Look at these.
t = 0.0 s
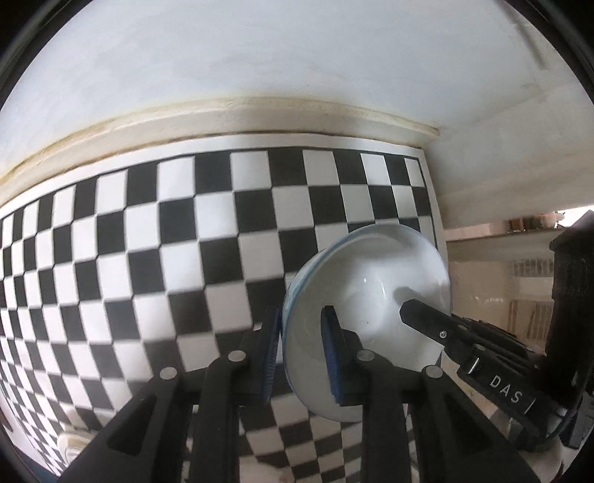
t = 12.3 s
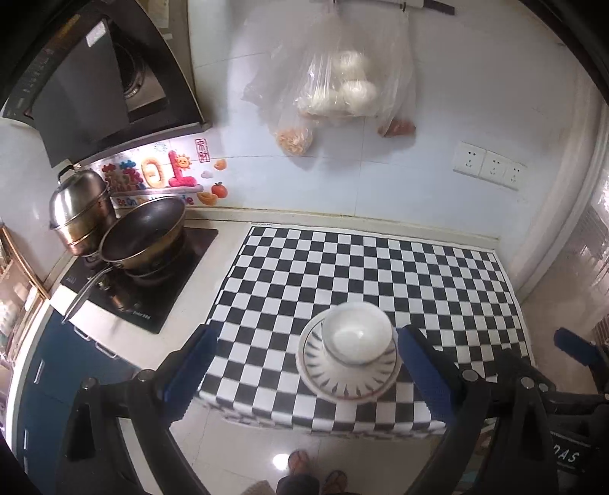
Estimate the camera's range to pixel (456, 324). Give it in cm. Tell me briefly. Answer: I'd say 47.4cm.
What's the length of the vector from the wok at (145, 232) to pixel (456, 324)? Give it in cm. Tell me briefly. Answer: It comes to 96.8cm.
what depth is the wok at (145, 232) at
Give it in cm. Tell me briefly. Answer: It's 65.1cm away.
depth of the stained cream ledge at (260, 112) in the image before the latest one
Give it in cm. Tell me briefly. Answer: The depth is 20.8cm.
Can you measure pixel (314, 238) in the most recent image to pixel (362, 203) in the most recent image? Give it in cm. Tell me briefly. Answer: Somewhere around 17.7cm.
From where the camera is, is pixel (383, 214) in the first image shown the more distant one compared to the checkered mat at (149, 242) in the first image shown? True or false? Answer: True
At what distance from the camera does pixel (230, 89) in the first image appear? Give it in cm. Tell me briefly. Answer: I'd estimate 17.2cm.
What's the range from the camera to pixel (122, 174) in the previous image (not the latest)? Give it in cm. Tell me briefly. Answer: It's 17.5cm away.
